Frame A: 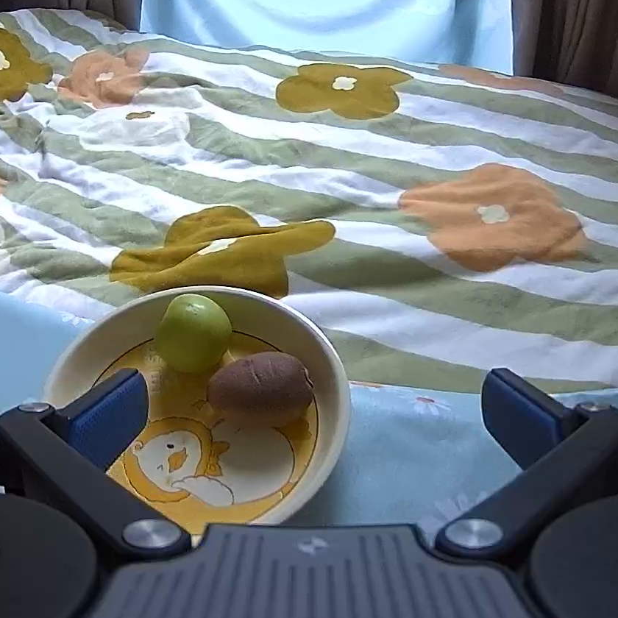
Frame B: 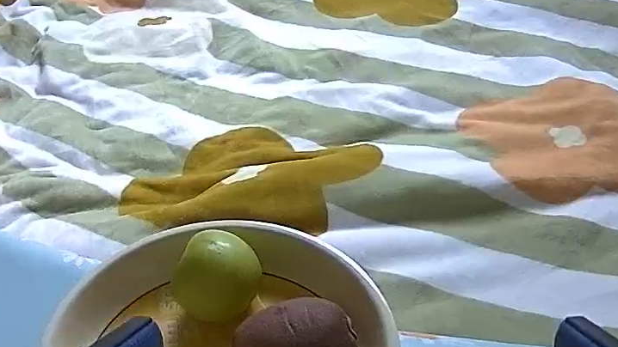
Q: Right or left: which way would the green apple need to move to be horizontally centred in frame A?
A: right
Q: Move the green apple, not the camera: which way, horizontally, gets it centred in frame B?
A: right
